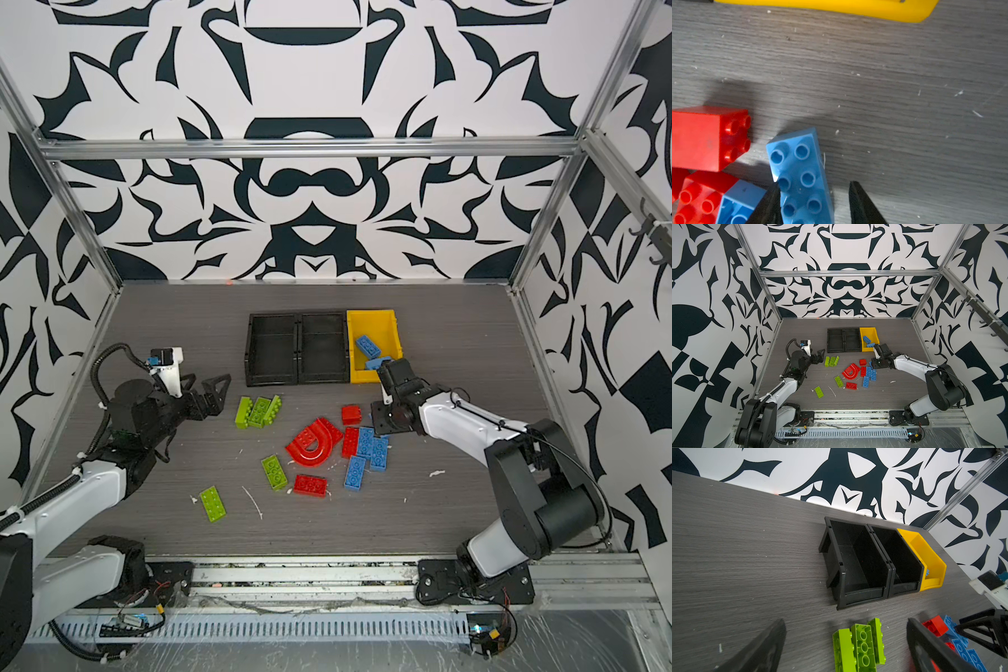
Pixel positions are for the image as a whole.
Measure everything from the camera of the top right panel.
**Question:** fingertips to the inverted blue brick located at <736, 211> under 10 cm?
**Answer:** Yes

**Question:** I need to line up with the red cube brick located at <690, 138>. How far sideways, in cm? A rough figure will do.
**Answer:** Left 8 cm

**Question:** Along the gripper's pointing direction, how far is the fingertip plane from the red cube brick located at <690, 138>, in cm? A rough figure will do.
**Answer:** 1 cm

